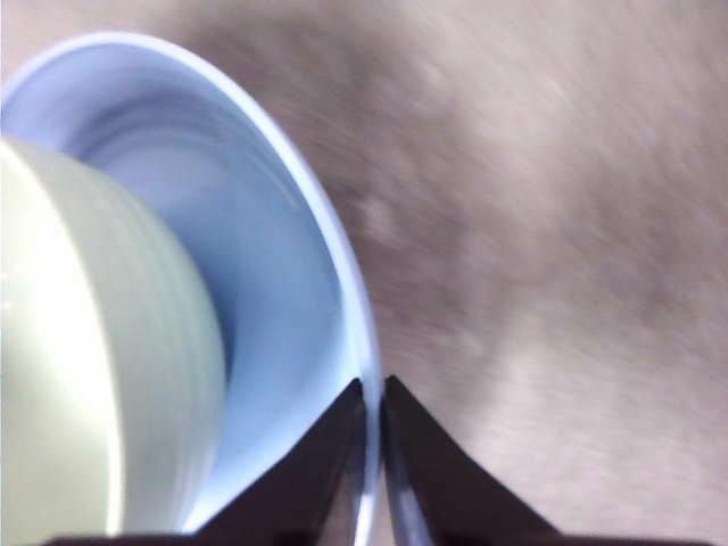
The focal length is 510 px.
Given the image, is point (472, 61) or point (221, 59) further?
point (221, 59)

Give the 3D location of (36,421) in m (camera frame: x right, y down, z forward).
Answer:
(-0.113, 0.050, 0.172)

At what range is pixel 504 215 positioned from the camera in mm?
153

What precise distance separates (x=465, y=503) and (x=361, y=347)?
61mm

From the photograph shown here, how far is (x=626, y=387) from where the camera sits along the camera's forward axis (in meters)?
0.141

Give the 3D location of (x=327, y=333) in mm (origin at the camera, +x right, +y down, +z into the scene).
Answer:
(-13, 18, 147)

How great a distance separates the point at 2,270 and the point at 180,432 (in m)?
0.104

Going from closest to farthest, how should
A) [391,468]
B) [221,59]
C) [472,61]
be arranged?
[391,468] < [472,61] < [221,59]

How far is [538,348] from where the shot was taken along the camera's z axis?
150 millimetres

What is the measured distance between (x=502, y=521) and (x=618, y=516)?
3.79 inches

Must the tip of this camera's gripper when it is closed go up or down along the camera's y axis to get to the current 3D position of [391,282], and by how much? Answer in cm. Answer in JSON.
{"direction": "up", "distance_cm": 2.6}

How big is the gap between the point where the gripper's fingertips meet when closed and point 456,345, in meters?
0.044

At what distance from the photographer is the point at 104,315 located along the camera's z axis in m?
0.104

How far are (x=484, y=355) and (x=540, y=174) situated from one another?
0.184 ft

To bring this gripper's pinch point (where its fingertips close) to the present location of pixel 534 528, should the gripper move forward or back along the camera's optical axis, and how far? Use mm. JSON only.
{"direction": "back", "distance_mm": 56}

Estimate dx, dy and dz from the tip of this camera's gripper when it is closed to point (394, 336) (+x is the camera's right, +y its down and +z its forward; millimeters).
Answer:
(6, -8, 45)

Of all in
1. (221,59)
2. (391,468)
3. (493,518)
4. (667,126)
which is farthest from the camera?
(221,59)

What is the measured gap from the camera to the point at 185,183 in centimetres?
17.8

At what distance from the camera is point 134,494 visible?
0.339 feet

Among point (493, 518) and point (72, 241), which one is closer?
point (493, 518)

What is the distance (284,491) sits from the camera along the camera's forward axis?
75mm

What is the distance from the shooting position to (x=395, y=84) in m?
0.168

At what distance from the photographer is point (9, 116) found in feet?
0.584

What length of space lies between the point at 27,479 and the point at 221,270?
89 millimetres

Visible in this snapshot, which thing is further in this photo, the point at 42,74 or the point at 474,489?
the point at 42,74

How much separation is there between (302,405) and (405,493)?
68 millimetres

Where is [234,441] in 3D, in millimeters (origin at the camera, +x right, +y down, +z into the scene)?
(-44, 55, 165)
